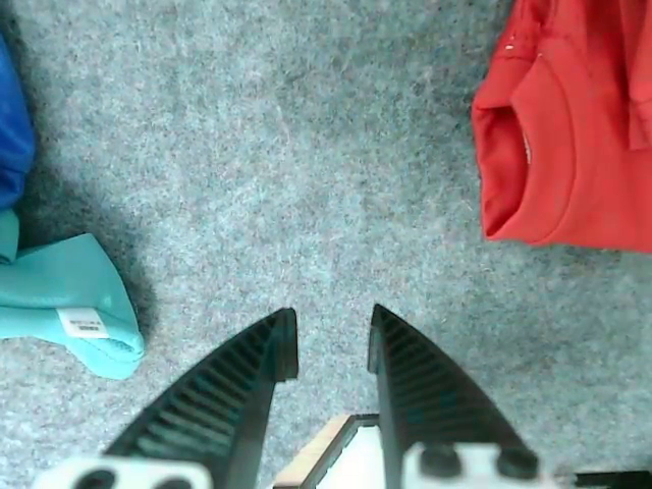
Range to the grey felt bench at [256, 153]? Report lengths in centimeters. about 17.1 cm
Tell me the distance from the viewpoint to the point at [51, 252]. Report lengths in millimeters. about 167 mm
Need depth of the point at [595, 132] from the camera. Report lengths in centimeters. about 15.0 cm
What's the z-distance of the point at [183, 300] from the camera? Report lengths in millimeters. about 195 mm
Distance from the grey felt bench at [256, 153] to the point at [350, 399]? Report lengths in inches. about 4.8 in
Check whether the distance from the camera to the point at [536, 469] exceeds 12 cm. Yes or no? no
